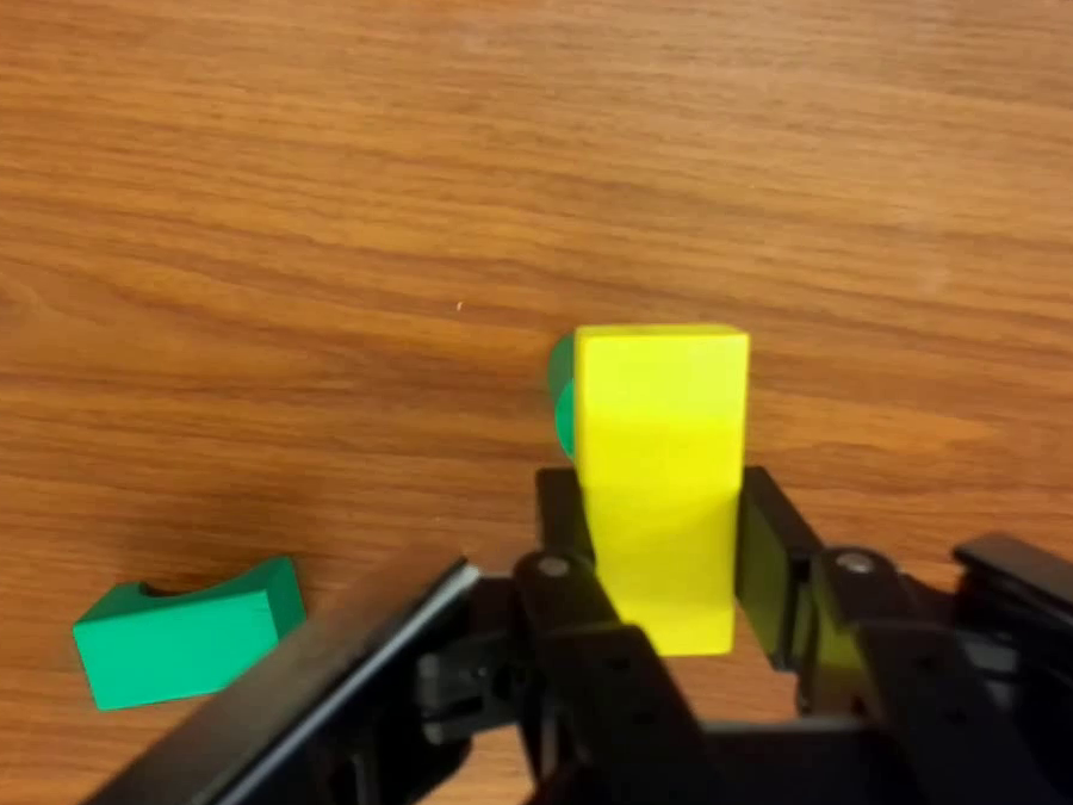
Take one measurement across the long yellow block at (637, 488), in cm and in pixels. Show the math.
Real size ~ 2.9 cm
Endpoints: (581, 486), (740, 492)
Size in the image = sqrt((740 - 581)**2 + (492 - 486)**2) = 159 px
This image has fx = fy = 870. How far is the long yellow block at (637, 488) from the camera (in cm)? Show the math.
Distance = focal length * real size / size in the image = 870 * 2.9 / 159 = 15.9 cm
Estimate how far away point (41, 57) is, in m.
0.252
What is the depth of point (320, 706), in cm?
9.5
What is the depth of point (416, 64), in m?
0.252
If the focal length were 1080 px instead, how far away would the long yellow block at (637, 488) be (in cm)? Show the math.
Distance = focal length * real size / size in the image = 1080 * 2.9 / 159 = 19.7 cm
